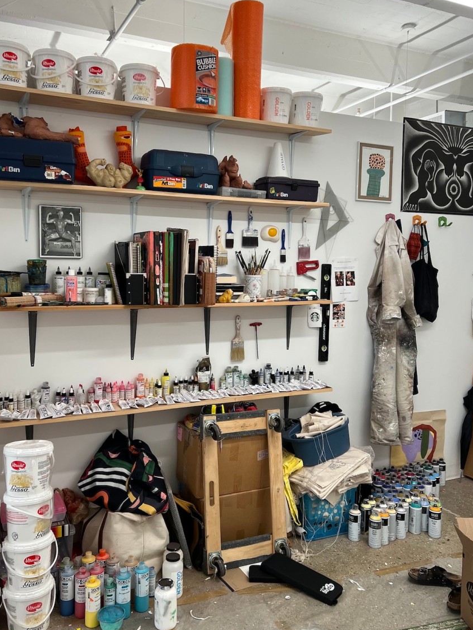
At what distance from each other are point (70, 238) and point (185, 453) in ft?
4.64

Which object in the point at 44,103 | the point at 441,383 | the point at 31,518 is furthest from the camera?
the point at 441,383

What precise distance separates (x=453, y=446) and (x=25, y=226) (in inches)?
141

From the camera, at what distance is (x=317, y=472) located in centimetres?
320

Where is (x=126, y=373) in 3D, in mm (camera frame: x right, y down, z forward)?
(-653, 343, 3158)

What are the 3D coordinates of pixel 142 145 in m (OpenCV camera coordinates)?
(-0.55, -0.99, 3.09)

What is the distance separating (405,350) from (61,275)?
96.1 inches

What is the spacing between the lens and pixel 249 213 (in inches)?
134

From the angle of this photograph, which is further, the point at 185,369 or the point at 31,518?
the point at 185,369

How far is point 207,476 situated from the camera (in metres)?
2.87

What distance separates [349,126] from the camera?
3711mm

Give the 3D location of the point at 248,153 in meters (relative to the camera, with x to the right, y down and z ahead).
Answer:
(0.07, -1.03, 3.40)

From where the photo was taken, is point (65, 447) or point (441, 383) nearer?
point (65, 447)

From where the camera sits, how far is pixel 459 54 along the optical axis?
538 cm

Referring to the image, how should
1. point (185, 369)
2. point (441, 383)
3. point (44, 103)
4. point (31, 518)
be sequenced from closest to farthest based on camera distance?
1. point (31, 518)
2. point (44, 103)
3. point (185, 369)
4. point (441, 383)

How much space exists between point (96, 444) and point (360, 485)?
1664mm

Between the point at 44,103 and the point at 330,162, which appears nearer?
the point at 44,103

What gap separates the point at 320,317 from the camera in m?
3.71

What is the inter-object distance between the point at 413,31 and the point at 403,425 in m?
3.61

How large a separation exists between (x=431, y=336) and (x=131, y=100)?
2.81 m

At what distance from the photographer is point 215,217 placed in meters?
3.33

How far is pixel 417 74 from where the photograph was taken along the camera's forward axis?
18.1ft

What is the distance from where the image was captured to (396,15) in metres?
4.60
